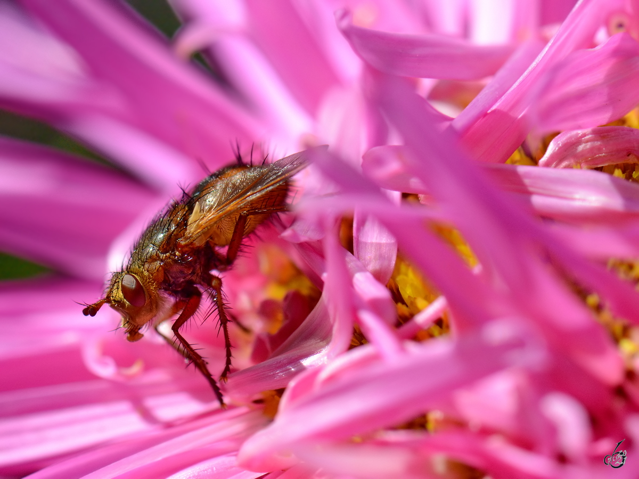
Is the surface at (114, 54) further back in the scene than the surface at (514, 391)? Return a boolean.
true
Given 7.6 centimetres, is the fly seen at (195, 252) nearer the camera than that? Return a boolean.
true
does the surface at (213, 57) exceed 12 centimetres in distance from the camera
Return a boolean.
false
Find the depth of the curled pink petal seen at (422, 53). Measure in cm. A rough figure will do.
5 centimetres
